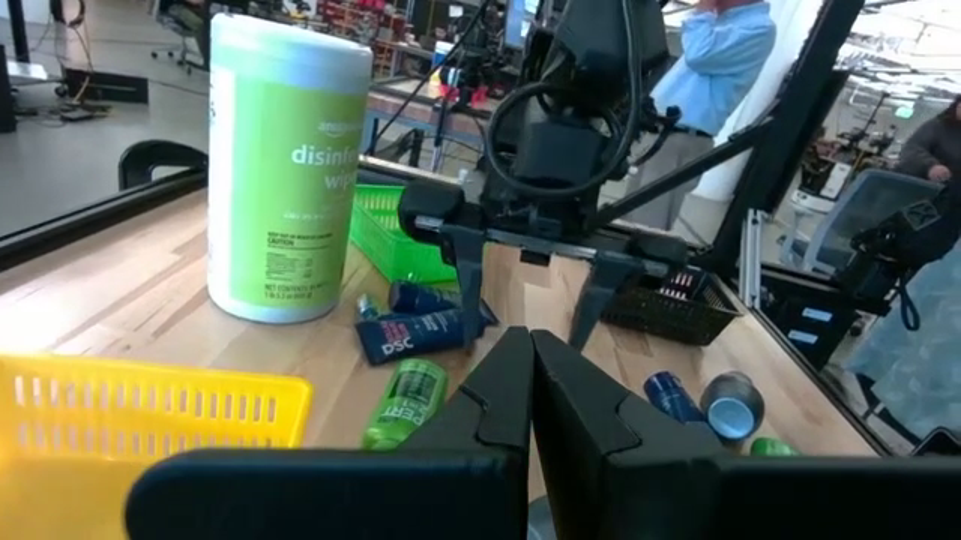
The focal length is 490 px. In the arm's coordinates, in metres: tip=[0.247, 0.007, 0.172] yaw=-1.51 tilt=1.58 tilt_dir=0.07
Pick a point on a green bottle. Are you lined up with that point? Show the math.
Green bottle: at (412, 399)
Going straight down, the gripper lands: below the image
Offset right in the image ≈ -0.026 m
Offset up in the image ≈ 0.173 m
Image right, in the arm's axes = (cos(yaw), sin(yaw)) = (cos(-1.51), sin(-1.51)) = (0.061, -0.998)
Image up, in the arm's axes = (-sin(yaw), cos(yaw)) = (0.998, 0.061)
Move = offset right × image right + offset up × image up = -0.026 × (0.061, -0.998) + 0.173 × (0.998, 0.061) = (0.171, 0.037) m
New position = tip + move = (0.247, 0.007) + (0.171, 0.037) = (0.418, 0.044) m
Length of the move = √(0.171² + 0.037²) = 0.175 m
Lined up (within 0.02 m)? 0.175 ≥ 0.02, so no
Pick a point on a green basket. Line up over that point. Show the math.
Green basket: at (406, 260)
Going straight down, the gripper lands: below the image
Offset right in the image ≈ -0.066 m
Offset up in the image ≈ 0.370 m
Image right, in the arm's axes = (cos(yaw), sin(yaw)) = (cos(-1.51), sin(-1.51)) = (0.061, -0.998)
Image up, in the arm's axes = (-sin(yaw), cos(yaw)) = (0.998, 0.061)
Move = offset right × image right + offset up × image up = -0.066 × (0.061, -0.998) + 0.370 × (0.998, 0.061) = (0.365, 0.088) m
New position = tip + move = (0.247, 0.007) + (0.365, 0.088) = (0.612, 0.095) m
Length of the move = √(0.365² + 0.088²) = 0.375 m
Lined up to begin with (within 0.02 m)? 0.375 ≥ 0.02, so no
